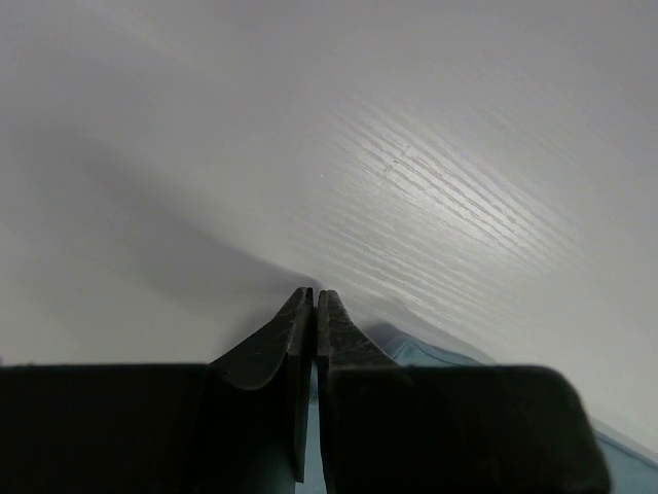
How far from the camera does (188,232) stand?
0.471ft

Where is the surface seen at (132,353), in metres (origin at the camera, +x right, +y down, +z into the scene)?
(-0.076, 0.038, 0.151)

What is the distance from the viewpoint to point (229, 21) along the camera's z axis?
129 mm

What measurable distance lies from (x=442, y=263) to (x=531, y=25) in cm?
9.1

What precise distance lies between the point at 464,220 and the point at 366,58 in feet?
0.228

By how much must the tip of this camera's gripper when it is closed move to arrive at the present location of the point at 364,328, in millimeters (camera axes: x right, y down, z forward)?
(19, 14, 12)

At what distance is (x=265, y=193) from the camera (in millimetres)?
144

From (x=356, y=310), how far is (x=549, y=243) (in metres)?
0.083

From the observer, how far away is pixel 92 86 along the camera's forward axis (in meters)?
0.128

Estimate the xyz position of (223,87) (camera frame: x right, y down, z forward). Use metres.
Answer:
(-0.036, -0.055, 0.134)

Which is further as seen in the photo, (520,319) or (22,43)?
(520,319)

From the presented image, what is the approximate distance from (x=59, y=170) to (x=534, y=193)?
0.172 m

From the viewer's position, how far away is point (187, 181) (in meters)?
0.139

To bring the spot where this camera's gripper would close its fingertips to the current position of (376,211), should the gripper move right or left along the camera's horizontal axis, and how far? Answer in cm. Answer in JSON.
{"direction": "right", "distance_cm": 2.3}

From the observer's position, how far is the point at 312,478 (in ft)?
0.570

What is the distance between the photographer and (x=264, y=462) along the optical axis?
0.207ft

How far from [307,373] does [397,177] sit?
0.252 ft

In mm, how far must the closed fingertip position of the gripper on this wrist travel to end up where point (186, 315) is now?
49

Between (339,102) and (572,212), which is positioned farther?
(572,212)

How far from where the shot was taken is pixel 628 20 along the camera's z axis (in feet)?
0.475

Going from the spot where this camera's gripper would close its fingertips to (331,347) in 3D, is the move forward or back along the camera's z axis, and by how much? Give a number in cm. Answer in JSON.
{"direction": "back", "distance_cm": 6.0}

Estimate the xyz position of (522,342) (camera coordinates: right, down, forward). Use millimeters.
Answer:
(82, 38, 172)

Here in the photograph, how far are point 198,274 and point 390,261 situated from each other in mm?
72

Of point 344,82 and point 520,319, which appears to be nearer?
point 344,82

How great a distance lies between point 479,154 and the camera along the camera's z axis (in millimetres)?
150
